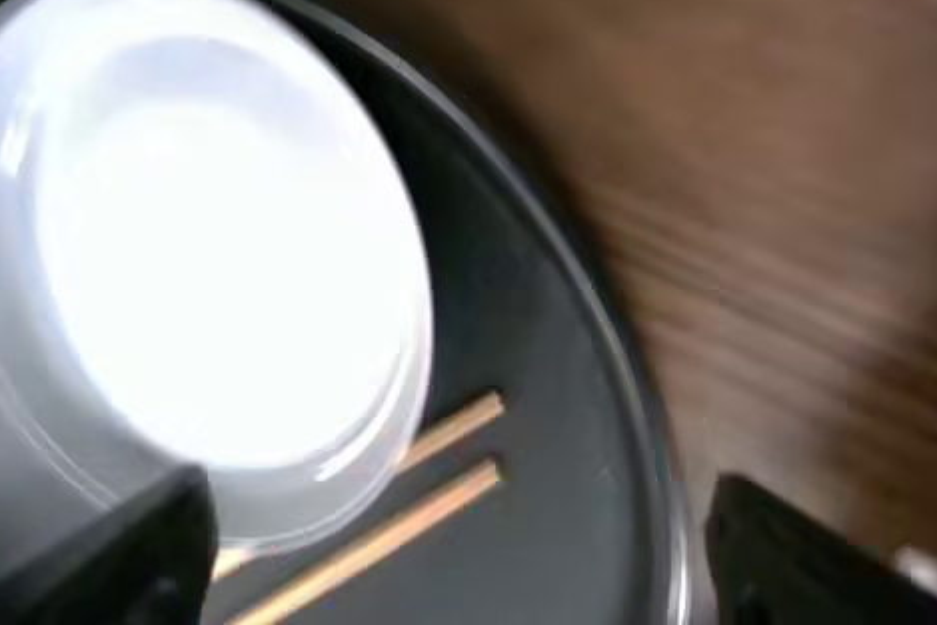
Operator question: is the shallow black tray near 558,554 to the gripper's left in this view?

No

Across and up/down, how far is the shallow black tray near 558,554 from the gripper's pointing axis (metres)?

0.032 metres right, then 0.101 metres down

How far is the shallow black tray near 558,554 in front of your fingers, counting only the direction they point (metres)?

Around 0.079 metres

